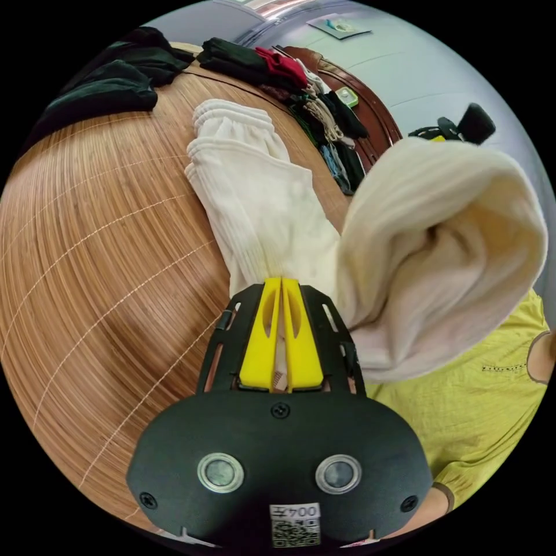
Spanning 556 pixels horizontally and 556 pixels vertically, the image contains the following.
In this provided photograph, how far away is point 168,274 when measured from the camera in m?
0.149

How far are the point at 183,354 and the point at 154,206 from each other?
0.553ft

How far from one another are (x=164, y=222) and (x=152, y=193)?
4.4 cm

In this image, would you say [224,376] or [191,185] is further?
[191,185]

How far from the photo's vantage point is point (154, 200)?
0.473ft

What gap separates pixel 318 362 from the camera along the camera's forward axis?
0.224 ft

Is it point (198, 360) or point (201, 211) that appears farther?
point (201, 211)

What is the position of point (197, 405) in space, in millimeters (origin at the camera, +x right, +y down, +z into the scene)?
(-30, 44, 45)

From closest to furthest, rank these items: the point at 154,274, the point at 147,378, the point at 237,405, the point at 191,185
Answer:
1. the point at 237,405
2. the point at 147,378
3. the point at 154,274
4. the point at 191,185

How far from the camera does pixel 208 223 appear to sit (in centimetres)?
19.7

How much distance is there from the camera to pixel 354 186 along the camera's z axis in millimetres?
777

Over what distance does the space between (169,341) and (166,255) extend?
0.090 metres

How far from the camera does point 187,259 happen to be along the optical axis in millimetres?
168

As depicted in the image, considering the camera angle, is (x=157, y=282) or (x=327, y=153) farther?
(x=327, y=153)

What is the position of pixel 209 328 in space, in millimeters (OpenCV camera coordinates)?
(-78, 49, 169)

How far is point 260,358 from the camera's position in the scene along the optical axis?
6.9 cm

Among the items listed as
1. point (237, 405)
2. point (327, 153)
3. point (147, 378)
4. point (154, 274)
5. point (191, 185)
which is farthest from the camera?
point (327, 153)

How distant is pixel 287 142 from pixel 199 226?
53.3cm

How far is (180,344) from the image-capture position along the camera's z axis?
0.463 feet

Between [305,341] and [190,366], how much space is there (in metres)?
0.135

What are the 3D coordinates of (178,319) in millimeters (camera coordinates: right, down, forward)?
(-103, 37, 146)

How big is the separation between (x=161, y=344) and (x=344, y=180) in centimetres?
101.5

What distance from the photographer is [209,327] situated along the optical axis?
0.169m
